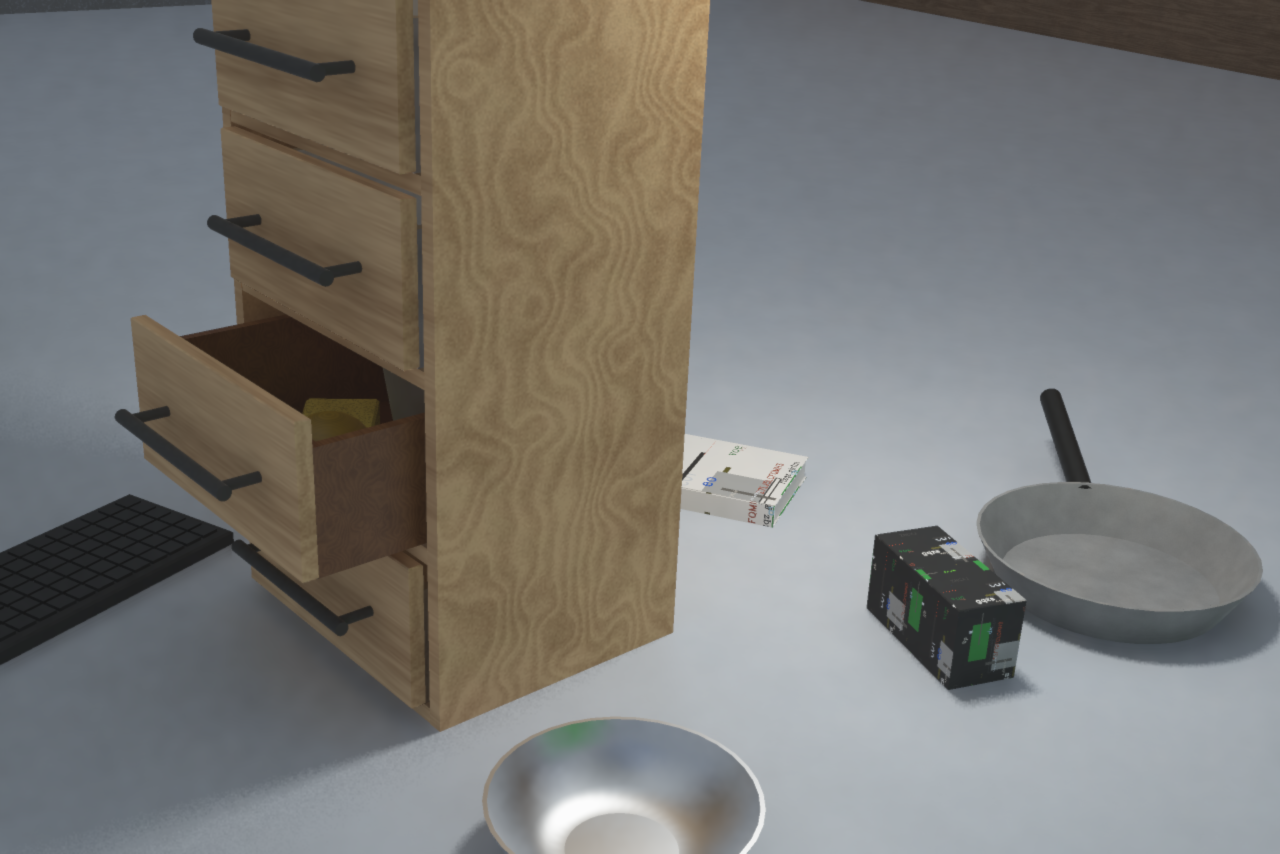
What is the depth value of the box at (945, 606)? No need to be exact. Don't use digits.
one hundred fourteen centimetres
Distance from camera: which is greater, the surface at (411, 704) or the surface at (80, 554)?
the surface at (80, 554)
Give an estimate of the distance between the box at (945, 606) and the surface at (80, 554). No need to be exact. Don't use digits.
seventy-two centimetres
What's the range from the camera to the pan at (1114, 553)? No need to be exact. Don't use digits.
one hundred thirty-seven centimetres
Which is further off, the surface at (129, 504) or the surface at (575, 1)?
the surface at (129, 504)
